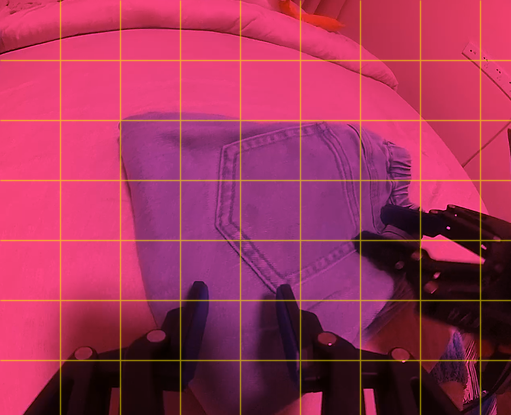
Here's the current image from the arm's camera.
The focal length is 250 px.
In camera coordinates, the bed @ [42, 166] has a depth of 12.2 cm.
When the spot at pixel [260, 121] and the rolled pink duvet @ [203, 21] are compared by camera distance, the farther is the rolled pink duvet @ [203, 21].
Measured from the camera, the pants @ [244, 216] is 12.7 cm away.
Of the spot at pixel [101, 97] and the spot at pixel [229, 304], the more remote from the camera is the spot at pixel [101, 97].
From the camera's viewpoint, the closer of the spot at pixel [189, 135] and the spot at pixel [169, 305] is the spot at pixel [169, 305].
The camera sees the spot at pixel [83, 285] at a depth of 9.5 cm.
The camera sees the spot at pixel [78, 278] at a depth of 9.6 cm.
